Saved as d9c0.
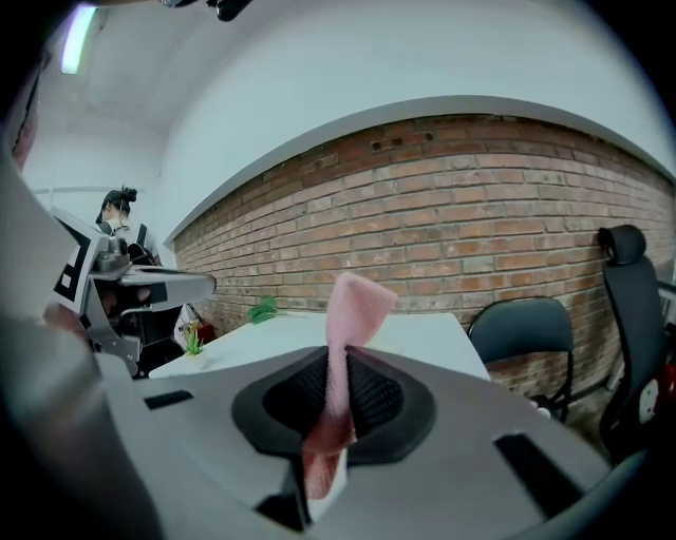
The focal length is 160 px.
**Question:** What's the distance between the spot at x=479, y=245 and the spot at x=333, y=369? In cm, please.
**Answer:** 58.0 cm

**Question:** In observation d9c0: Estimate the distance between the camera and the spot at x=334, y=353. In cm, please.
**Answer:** 9.5 cm

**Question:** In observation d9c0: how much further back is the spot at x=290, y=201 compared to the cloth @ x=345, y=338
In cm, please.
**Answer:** 56.3 cm

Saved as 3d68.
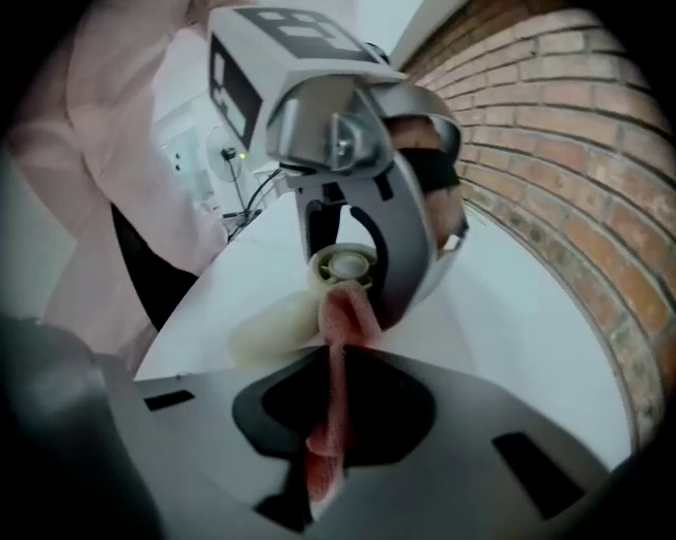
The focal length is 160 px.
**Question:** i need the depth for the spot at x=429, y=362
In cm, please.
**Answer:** 10.7 cm

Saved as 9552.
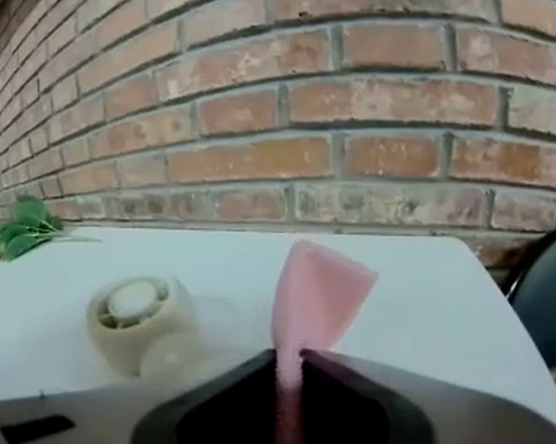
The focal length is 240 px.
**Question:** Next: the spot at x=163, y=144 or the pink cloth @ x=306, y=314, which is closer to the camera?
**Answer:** the pink cloth @ x=306, y=314

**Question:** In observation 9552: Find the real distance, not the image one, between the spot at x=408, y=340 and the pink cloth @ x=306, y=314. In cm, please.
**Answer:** 8.9 cm

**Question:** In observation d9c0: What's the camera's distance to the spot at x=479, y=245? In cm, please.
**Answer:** 41.7 cm

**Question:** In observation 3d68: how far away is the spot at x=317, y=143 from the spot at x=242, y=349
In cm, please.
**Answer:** 15.5 cm

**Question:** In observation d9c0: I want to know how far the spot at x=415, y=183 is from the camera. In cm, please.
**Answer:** 47.1 cm

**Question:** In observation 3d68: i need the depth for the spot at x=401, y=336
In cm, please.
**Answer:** 12.7 cm

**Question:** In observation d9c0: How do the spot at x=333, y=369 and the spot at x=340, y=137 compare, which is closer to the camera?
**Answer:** the spot at x=333, y=369

